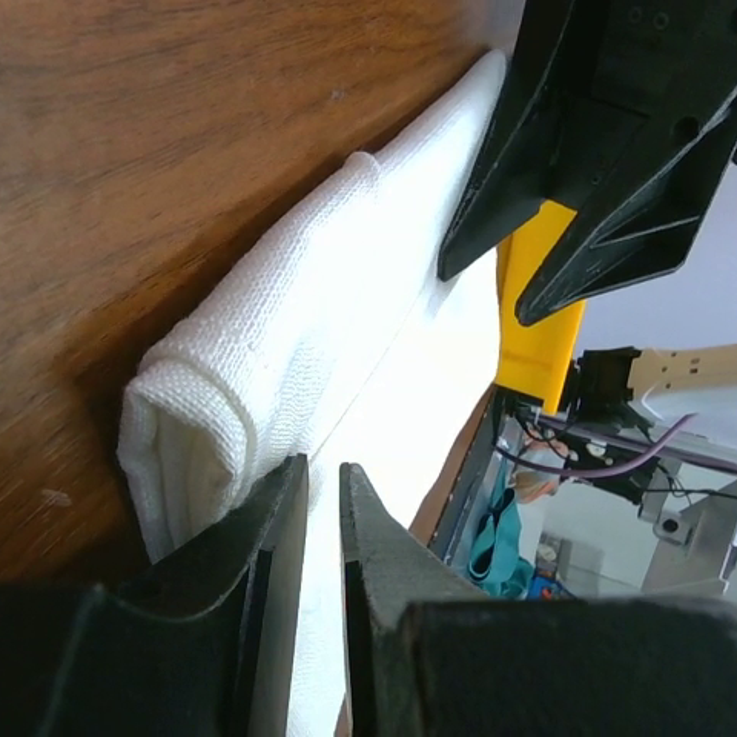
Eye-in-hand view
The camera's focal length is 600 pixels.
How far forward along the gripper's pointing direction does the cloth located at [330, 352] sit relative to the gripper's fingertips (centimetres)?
2.3 centimeters
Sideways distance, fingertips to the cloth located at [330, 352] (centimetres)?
right by 0.3 centimeters
